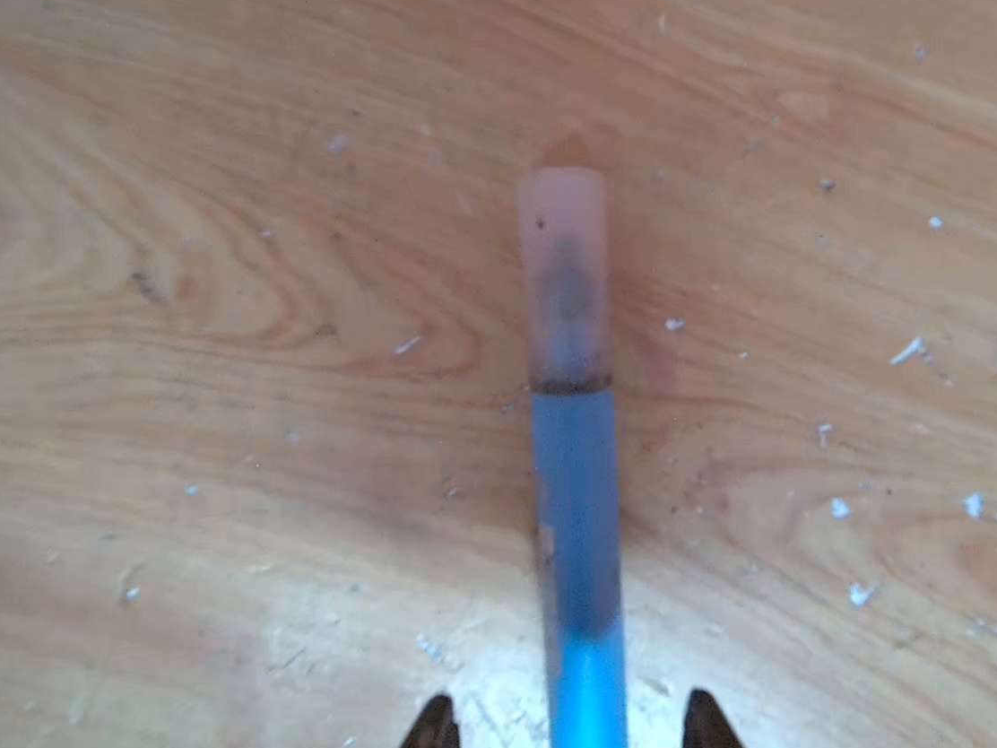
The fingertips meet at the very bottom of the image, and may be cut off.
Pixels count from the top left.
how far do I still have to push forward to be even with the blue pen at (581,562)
0.9 in.
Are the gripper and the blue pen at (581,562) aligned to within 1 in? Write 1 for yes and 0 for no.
1
